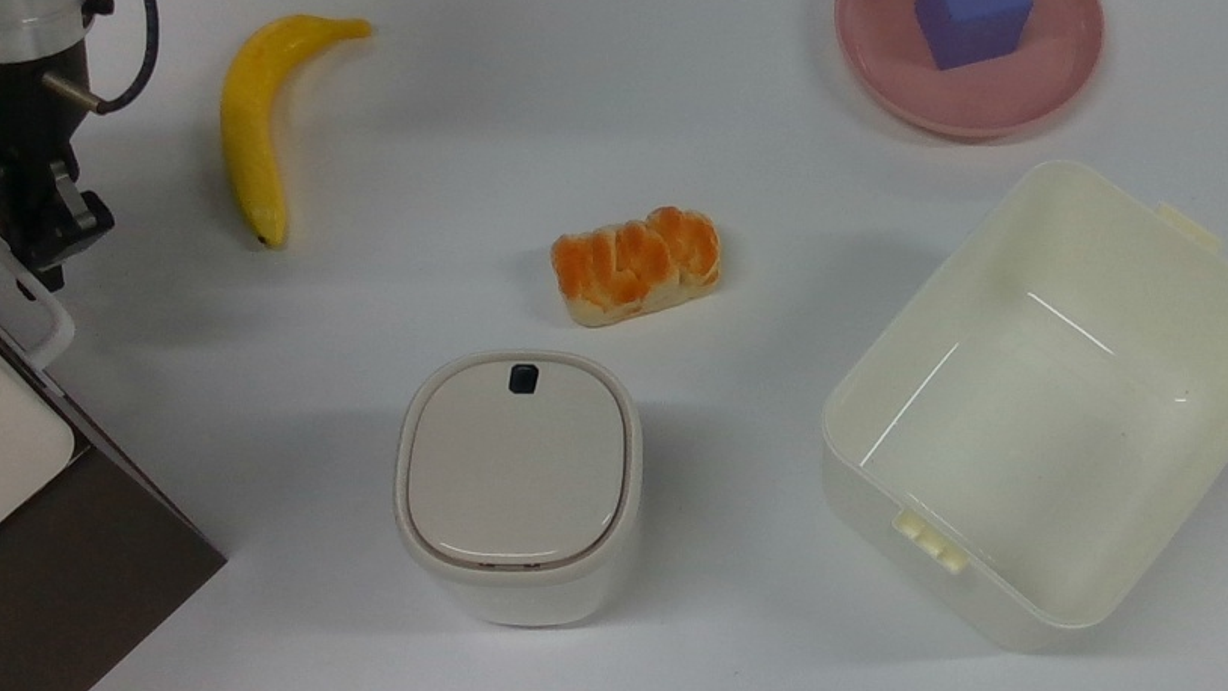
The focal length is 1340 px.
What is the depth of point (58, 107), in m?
0.66
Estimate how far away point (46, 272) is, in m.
0.75
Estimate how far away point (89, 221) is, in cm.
69.2
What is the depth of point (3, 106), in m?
0.64
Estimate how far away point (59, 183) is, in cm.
68.6
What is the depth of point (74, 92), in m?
0.67
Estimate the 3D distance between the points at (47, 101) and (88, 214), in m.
0.07
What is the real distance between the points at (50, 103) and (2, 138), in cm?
2.9
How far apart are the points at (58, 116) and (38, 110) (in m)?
0.01
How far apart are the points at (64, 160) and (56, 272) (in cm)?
9.9
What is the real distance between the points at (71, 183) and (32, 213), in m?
0.04
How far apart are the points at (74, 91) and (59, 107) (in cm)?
1.1
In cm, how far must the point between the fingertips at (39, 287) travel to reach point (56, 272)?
2.5
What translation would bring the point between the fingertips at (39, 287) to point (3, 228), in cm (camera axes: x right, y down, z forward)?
0.0, -3.2, -3.8
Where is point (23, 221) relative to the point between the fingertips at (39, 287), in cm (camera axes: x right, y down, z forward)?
2.1, -3.4, -5.8
